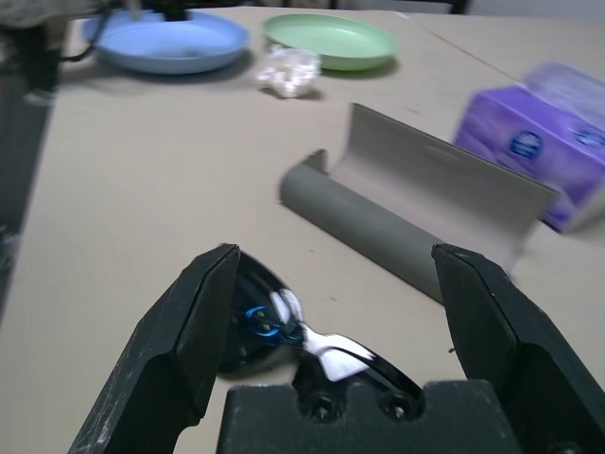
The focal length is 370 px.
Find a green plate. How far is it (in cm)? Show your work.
Position in the image: (350, 44)
Endpoints: (264, 31), (394, 53)
Apparent span = √((394 − 264)² + (53 − 31)²) = 132 px
Real span ≈ 18.0 cm
Distance from the camera = focal length × real span / apparent span = 370 × 18.0 / 132 = 50.5 cm
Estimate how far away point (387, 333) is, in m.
0.198
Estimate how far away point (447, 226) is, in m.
0.272
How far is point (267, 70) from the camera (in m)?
0.400
